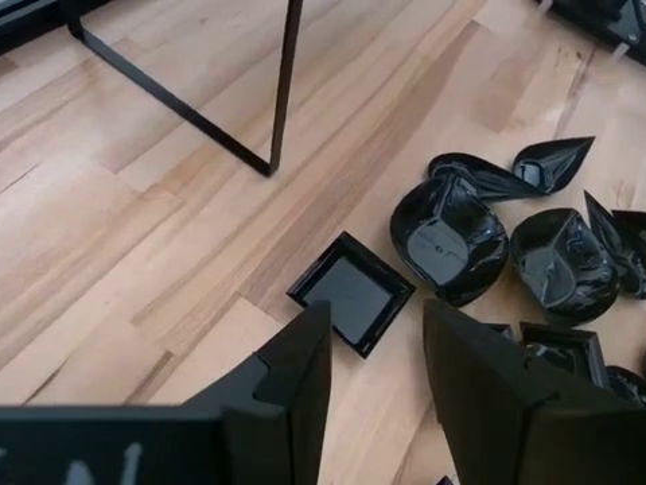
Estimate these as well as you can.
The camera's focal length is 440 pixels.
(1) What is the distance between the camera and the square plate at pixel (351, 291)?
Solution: 0.283 m
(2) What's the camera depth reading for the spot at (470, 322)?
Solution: 0.088 m
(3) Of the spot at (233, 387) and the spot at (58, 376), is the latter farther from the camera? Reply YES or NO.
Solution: YES
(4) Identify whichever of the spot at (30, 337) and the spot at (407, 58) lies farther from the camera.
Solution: the spot at (407, 58)
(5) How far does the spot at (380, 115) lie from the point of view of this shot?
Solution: 0.379 m
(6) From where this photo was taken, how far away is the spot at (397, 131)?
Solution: 0.374 m
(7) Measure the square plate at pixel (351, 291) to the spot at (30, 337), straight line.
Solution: 0.184 m
